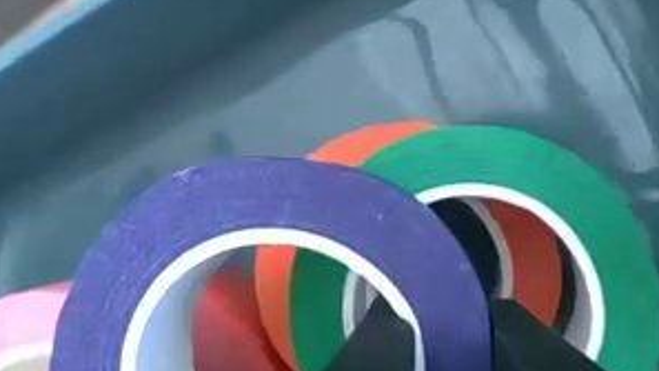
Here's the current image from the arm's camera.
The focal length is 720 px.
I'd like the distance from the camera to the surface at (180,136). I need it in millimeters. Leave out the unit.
173
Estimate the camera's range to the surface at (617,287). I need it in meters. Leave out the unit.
0.109
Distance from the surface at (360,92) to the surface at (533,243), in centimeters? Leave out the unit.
6.0
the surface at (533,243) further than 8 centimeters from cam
Yes.
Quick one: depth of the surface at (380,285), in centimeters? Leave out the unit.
9.2
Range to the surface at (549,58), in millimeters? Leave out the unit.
153
